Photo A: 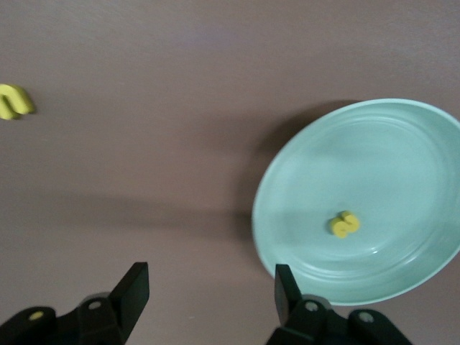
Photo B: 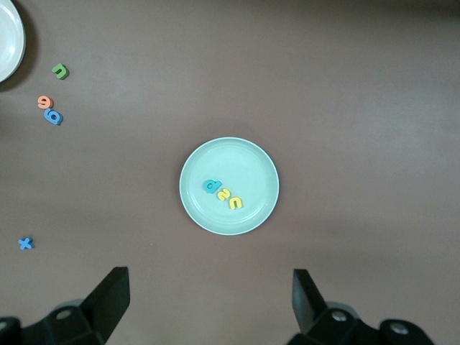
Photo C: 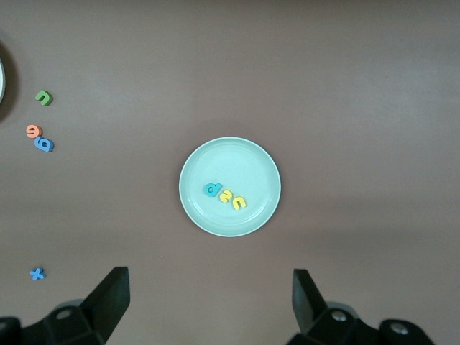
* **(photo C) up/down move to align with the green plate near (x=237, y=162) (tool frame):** up by 37mm
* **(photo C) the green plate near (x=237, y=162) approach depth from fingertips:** 398mm
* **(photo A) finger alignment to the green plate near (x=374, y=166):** right by 137mm; up by 56mm
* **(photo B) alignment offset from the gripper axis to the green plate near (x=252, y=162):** right by 57mm; up by 36mm
